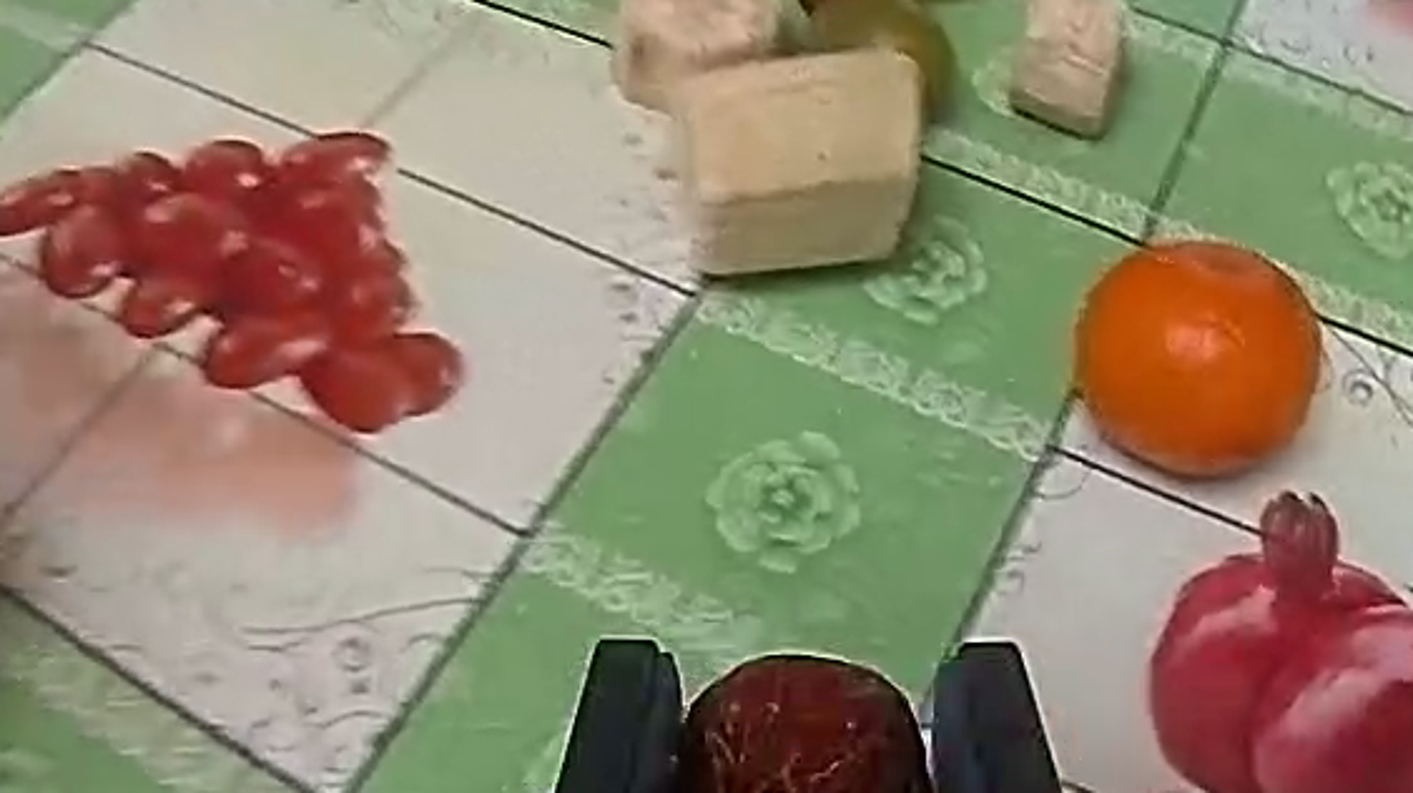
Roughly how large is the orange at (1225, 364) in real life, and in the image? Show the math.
Actual size ≈ 3.4 cm
Endpoints: (1077, 327), (1313, 386)
Size in pixels = √((1313 - 1077)² + (386 - 327)²) = 243 px
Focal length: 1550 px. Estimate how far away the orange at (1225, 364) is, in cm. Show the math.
Depth = focal length · actual size / size in pixels = 1550 · 3.4 / 243 = 21.7 cm
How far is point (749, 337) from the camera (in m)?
0.23
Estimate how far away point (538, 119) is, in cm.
26.2
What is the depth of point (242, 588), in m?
0.20
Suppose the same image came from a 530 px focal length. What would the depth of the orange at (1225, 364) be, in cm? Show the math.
Depth = focal length · actual size / size in pixels = 530 · 3.4 / 243 = 7.4 cm
